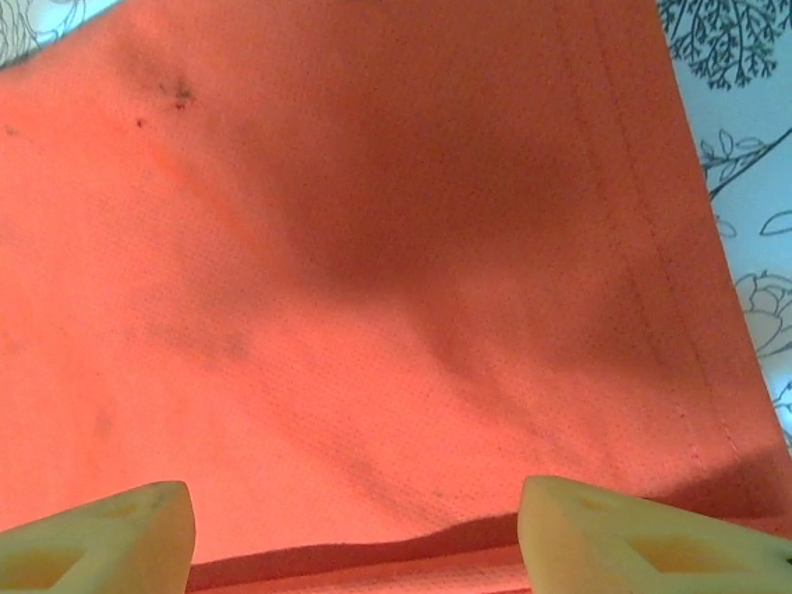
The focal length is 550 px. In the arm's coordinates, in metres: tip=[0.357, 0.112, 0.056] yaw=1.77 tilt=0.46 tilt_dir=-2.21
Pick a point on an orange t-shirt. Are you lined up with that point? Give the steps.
Orange t-shirt: at (347, 262)
Spot straight below the gripper: (410, 422)
Offset right in the image ≈ -0.016 m
Offset up in the image ≈ 0.039 m
Image right, in the arm's axes = (cos(yaw), sin(yaw)) = (cos(1.77), sin(1.77)) = (-0.198, 0.980)
Image up, in the arm's axes = (-sin(yaw), cos(yaw)) = (-0.980, -0.198)
Move = offset right × image right + offset up × image up = -0.016 × (-0.198, 0.980) + 0.039 × (-0.980, -0.198) = (-0.035, -0.023) m
New position = tip + move = (0.357, 0.112) + (-0.035, -0.023) = (0.322, 0.089) m
Distance to move = √((-0.035)² + (-0.023)²) = 0.042 m
Lined up (within 0.02 m)? 0.042 ≥ 0.02, so no
